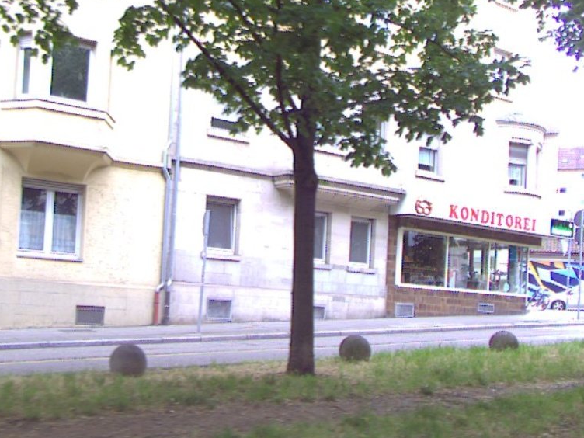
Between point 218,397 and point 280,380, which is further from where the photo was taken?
point 280,380

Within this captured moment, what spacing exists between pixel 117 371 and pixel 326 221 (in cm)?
1612

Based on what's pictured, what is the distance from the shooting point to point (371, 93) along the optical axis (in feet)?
31.4

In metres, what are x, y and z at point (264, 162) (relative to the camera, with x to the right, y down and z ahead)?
(-0.85, -1.57, 22.68)

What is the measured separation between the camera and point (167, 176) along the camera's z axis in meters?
20.5

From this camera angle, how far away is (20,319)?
17.7m

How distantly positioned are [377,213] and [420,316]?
11.8 ft

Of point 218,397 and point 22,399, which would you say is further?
point 218,397

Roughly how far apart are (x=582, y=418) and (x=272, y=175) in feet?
52.5

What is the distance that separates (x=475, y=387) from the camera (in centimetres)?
929

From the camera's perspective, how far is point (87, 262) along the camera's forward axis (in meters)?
18.9

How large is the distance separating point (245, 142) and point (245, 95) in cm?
1226

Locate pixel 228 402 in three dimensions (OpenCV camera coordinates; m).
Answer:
(-0.64, 1.76, 7.53)

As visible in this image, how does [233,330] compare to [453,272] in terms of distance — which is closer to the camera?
[233,330]

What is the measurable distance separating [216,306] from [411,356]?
11.0 meters

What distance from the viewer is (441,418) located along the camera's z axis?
6.88 m

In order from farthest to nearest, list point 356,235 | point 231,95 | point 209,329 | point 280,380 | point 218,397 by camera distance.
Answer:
point 356,235 → point 209,329 → point 231,95 → point 280,380 → point 218,397

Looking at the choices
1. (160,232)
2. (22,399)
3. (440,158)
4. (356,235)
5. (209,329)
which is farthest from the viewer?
(440,158)

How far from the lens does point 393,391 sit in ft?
28.9

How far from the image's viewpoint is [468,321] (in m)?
24.4

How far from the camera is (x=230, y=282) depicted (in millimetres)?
21648

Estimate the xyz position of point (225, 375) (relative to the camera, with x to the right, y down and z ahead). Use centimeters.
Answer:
(-75, 171, 861)

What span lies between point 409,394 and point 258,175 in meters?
14.4
